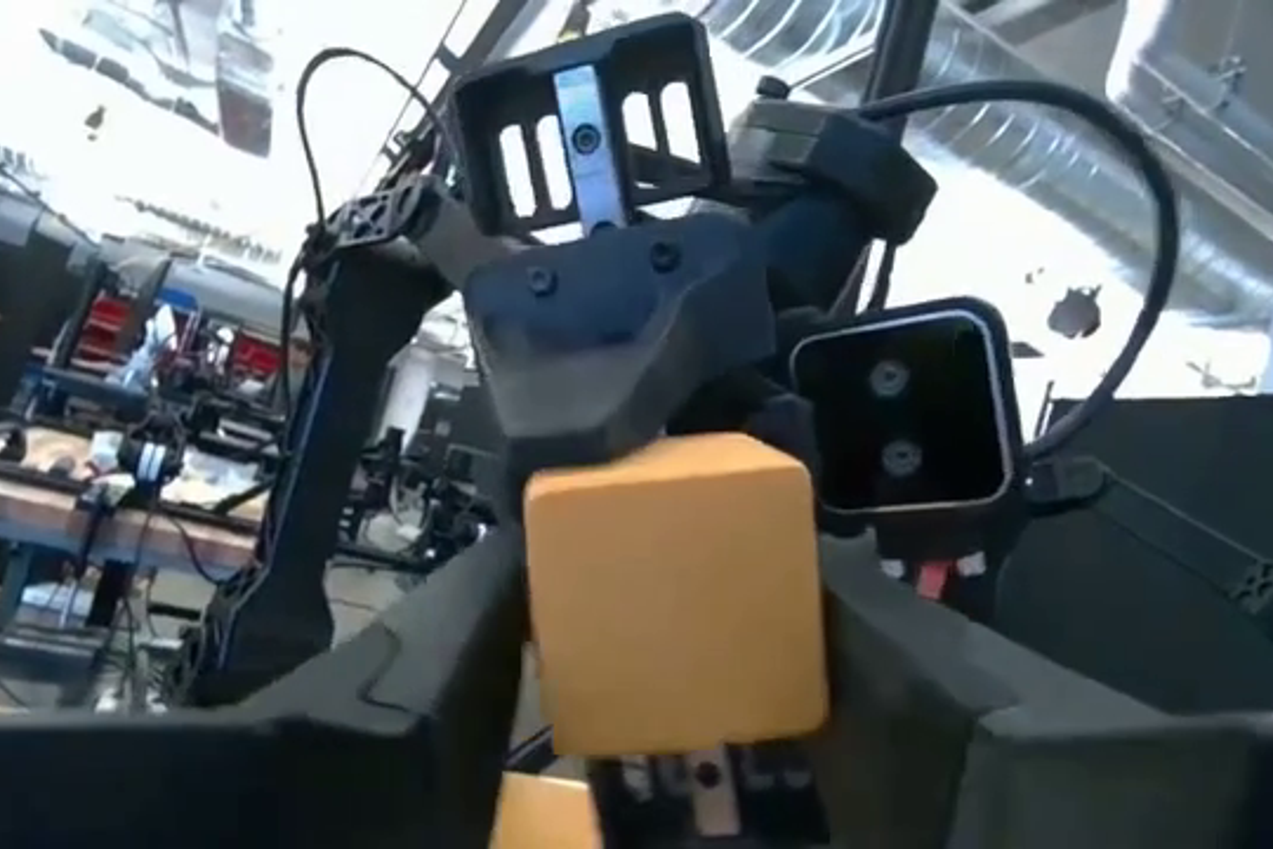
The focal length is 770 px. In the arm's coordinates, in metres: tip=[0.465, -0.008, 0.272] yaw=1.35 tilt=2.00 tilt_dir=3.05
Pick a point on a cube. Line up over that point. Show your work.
Cube: pixel (675, 590)
Where the gripper would land: (653, 564)
Gap right in the picture ≈ 0.000 m
Gap up in the picture ≈ -0.027 m
Picture right, in the arm's axes = (cos(yaw), sin(yaw)) = (cos(1.35), sin(1.35)) = (0.219, 0.976)
Picture up, in the arm's axes = (-sin(yaw), cos(yaw)) = (-0.976, 0.219)
Move = gap right · picture right + gap up · picture up = 0.000 · (0.219, 0.976) + (-0.027) · (-0.976, 0.219) = (0.026, -0.006) m
Target = tip + move = (0.465, -0.008) + (0.026, -0.006) = (0.491, -0.014) m
Distance to move = √(0.026² + (-0.006)²) = 0.027 m
Already lined up (within 0.02 m)? 0.027 ≥ 0.02, so no
